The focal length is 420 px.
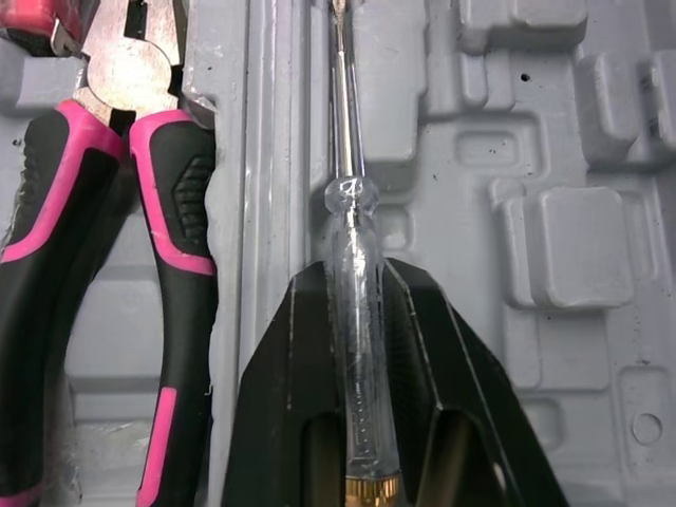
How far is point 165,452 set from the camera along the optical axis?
0.299 feet

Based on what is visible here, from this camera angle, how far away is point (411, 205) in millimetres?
119

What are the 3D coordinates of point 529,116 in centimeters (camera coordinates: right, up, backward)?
(5.6, 4.0, -12.2)

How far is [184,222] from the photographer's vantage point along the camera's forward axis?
9.9cm

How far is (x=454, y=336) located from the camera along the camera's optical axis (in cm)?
6.8

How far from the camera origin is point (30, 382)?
0.309 feet

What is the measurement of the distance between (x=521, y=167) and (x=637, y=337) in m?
0.059

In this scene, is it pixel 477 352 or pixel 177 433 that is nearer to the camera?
pixel 477 352

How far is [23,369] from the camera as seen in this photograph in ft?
0.305

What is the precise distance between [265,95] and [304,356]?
70 millimetres

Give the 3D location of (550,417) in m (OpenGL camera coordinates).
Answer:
(0.057, -0.045, -0.112)

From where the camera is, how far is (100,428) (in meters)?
0.107

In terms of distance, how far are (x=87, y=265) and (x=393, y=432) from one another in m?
0.088

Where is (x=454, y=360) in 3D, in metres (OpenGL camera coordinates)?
(0.018, -0.016, -0.063)

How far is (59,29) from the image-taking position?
0.110m

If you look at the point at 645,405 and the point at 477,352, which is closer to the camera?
the point at 477,352

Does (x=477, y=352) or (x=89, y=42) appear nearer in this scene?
(x=477, y=352)

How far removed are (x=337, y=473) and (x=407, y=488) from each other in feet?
0.056

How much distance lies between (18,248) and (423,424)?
97mm

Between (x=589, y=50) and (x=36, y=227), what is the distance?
156 mm

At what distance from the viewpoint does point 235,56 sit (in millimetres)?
106
